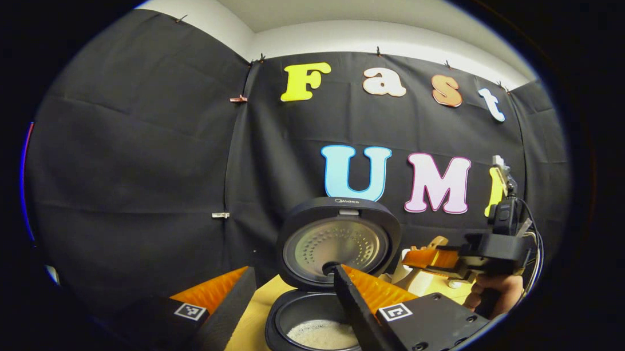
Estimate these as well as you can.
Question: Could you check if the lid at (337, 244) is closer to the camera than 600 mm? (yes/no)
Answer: Yes

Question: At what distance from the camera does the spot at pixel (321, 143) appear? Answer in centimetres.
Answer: 89.9 cm

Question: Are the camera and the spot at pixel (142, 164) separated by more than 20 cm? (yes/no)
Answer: Yes

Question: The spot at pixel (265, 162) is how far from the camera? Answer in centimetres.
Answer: 92.1 cm

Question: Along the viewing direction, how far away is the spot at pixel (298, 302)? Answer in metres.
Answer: 0.300 m

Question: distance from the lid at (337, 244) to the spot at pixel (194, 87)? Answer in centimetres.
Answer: 92.7 cm

